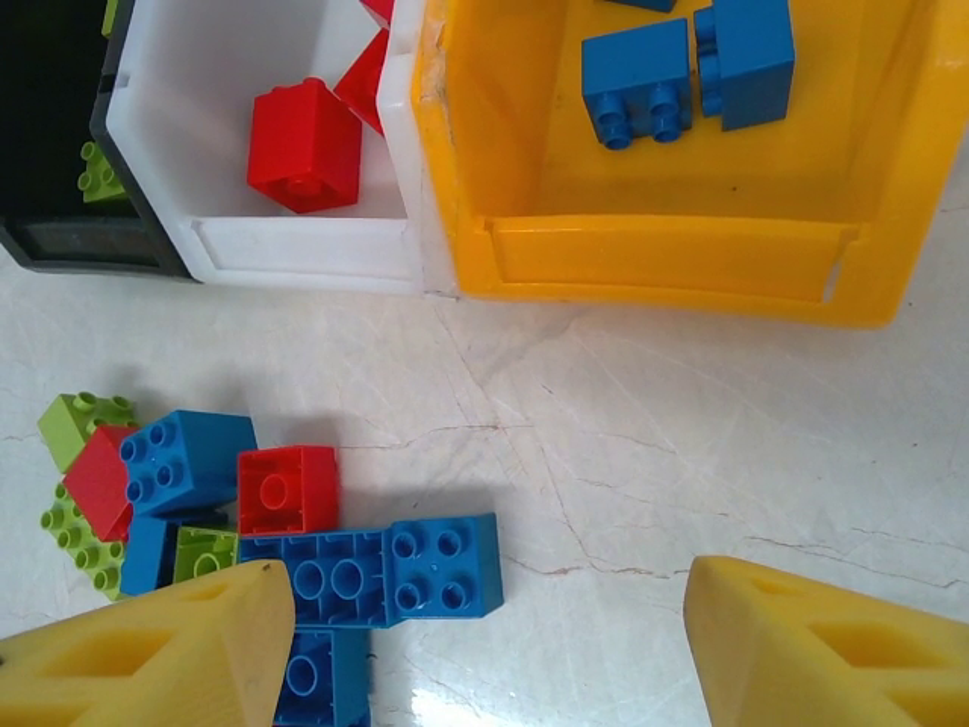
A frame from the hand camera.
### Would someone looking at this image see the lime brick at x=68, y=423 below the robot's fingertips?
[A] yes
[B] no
B

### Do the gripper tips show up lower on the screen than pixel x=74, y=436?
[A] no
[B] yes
B

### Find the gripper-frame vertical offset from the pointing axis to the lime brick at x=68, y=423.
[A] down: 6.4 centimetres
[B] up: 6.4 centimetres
A

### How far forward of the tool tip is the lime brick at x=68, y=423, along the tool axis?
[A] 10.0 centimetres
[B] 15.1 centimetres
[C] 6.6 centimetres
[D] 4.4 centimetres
B

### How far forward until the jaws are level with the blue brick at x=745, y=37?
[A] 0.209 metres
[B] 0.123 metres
B

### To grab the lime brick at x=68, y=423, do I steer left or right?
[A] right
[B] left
B

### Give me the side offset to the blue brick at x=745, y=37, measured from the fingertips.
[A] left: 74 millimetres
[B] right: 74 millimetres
B

